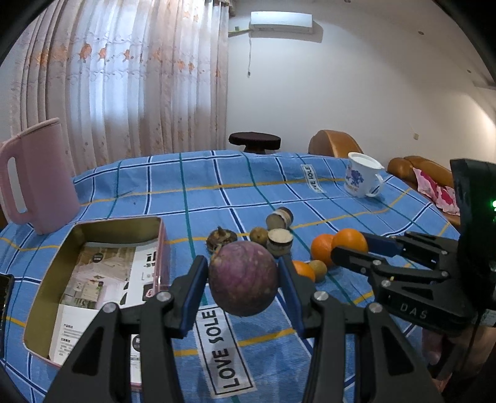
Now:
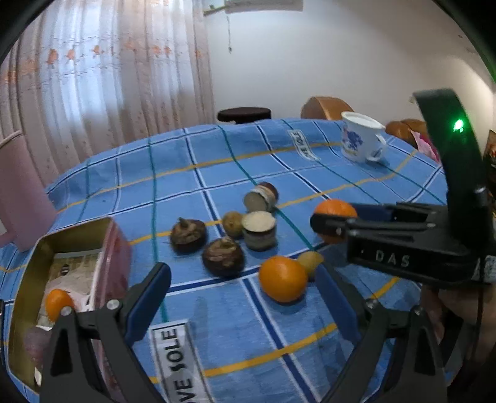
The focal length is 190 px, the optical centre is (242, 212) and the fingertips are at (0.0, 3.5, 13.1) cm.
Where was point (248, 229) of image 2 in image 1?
[273, 240]
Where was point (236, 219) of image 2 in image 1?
[262, 232]
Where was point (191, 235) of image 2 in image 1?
[227, 241]
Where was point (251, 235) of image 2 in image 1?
[275, 245]
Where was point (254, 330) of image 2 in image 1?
[276, 313]
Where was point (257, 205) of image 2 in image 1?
[277, 224]
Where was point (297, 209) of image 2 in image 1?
[305, 231]
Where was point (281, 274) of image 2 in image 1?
[300, 271]
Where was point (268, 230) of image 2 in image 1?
[288, 242]
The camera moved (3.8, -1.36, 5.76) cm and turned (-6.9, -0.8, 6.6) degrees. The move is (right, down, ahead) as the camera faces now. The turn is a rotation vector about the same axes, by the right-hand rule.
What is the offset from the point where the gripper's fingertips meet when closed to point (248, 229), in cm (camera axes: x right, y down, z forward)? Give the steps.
In image 1: (273, 240)
Lens distortion: small
Corrected for the turn = (273, 240) rotated by (6.9, 0.8, -6.6) degrees = (277, 213)
Disparity in x = 277 - 248 = 29 px
Pixels from centre = 277 - 242 = 35 px
Depth = (focal length * move right - pixels from centre * move ahead) / disparity = (190 * 3.8 - 35 * 5.76) / 29 = (722 - 201.6) / 29 = 520.4 / 29 = 17.9 cm
Right of the camera = (x - centre x) * depth / focal length = (248 - 242) * 17.9 / 190 = 0.6 cm
Down from the camera = (y - centre y) * depth / focal length = (229 - 212) * 17.9 / 190 = 1.6 cm
Offset = (right, down, depth) - fingertips = (0.6, 1.6, 17.9) - (0.0, 3.5, 13.1) = (0.6, -1.9, 4.8) cm
Between the fingers? no
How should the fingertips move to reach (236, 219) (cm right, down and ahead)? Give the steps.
In image 1: (262, 232)
Lens distortion: small
Corrected for the turn = (262, 232) rotated by (6.9, 0.8, -6.6) degrees = (265, 207)
Disparity in x = 265 - 236 = 29 px
Pixels from centre = 265 - 242 = 23 px
Depth = (focal length * move right - pixels from centre * move ahead) / disparity = (190 * 3.8 - 23 * 5.76) / 29 = (722 - 132.48) / 29 = 589.52 / 29 = 20.3 cm
Right of the camera = (x - centre x) * depth / focal length = (236 - 242) * 20.3 / 190 = -0.6 cm
Down from the camera = (y - centre y) * depth / focal length = (219 - 212) * 20.3 / 190 = 0.7 cm
Offset = (right, down, depth) - fingertips = (-0.6, 0.7, 20.3) - (0.0, 3.5, 13.1) = (-0.6, -2.8, 7.2) cm
Between the fingers? no
